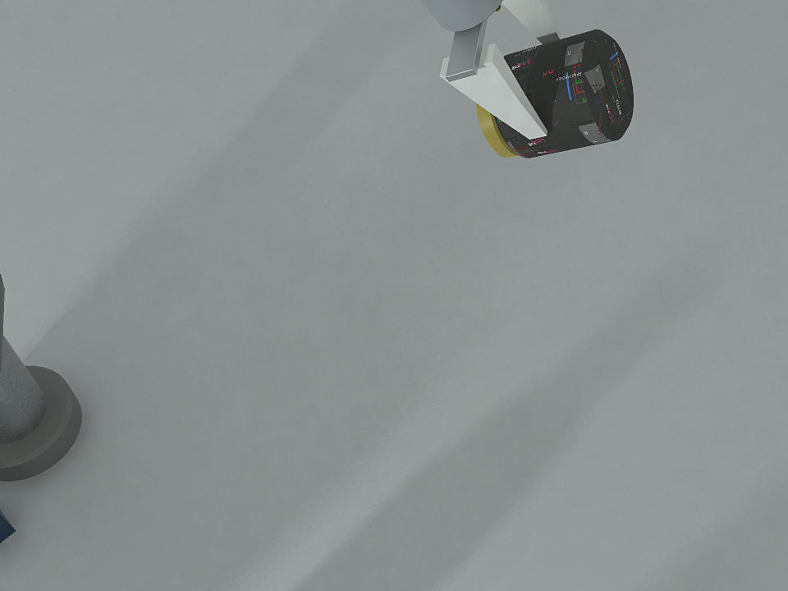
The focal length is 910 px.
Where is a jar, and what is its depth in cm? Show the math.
Position in the image: (567, 96)
Endpoints: (543, 44), (565, 150)
Apparent span = sqrt((565 - 543)^2 + (150 - 44)^2) = 108 px
Actual span: about 8.3 cm
Depth = focal length * actual span / apparent span = 910 * 8.3 / 108 = 69.9 cm
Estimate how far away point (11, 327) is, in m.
0.99
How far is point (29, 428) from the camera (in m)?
0.87
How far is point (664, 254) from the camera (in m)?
1.01
